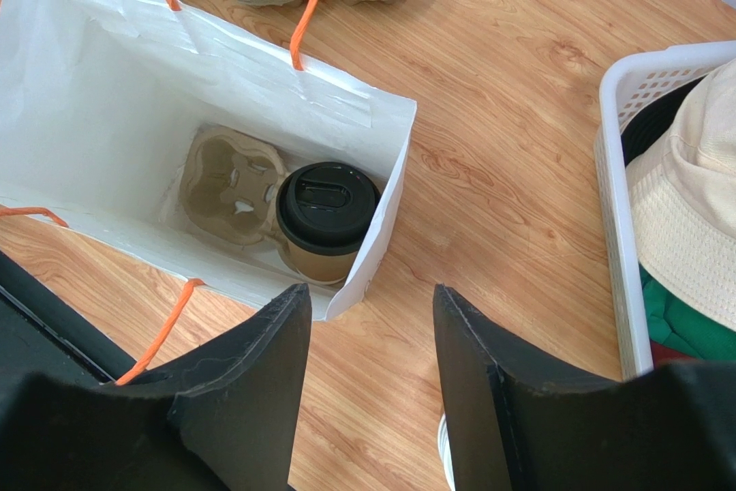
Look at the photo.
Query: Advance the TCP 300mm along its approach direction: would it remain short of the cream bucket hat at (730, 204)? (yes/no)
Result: No
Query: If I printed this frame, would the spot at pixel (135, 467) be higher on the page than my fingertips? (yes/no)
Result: No.
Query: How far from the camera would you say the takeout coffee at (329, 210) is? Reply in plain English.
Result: The camera is separated from the takeout coffee at (329, 210) by 350mm.
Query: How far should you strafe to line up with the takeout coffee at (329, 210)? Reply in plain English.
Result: For the fingers to line up with the takeout coffee at (329, 210), the hand should shift 34mm left.
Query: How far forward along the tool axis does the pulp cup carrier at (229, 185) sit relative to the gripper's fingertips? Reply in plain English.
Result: Along where the gripper points, the separation between its tips and the pulp cup carrier at (229, 185) is 268mm.
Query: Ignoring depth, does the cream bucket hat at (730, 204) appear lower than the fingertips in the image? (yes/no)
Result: No.
